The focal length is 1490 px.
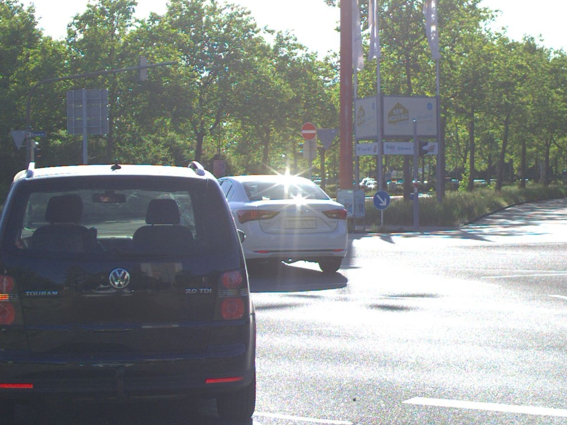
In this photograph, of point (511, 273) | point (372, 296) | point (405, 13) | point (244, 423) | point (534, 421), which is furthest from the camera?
point (405, 13)

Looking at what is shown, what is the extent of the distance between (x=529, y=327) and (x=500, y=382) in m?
3.89

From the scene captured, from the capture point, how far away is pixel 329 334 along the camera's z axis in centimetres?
1426

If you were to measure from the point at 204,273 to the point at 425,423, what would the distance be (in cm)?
187

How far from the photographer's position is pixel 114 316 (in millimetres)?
8346

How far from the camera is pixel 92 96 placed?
2601 inches

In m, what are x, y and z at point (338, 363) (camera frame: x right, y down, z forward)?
(0.45, 1.22, 12.18)

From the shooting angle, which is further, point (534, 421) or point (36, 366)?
point (534, 421)

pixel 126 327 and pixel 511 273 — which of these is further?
pixel 511 273

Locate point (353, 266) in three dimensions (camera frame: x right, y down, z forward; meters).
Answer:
(1.00, 0.76, 21.34)

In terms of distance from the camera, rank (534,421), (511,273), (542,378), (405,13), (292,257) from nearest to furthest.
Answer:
(534,421)
(542,378)
(292,257)
(511,273)
(405,13)

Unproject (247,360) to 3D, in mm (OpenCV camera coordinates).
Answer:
(-204, 829, 8422)

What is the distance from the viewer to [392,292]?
19029 millimetres

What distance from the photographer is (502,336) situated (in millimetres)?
13980

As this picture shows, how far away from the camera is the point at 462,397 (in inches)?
410

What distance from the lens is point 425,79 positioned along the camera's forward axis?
205ft

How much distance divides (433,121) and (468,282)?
36.1m

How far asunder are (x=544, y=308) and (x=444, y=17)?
1600 inches

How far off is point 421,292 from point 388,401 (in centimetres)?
868

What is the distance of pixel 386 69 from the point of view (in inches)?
2474

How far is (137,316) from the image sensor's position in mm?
8416

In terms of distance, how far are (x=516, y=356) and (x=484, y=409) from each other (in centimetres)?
262

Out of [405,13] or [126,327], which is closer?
[126,327]
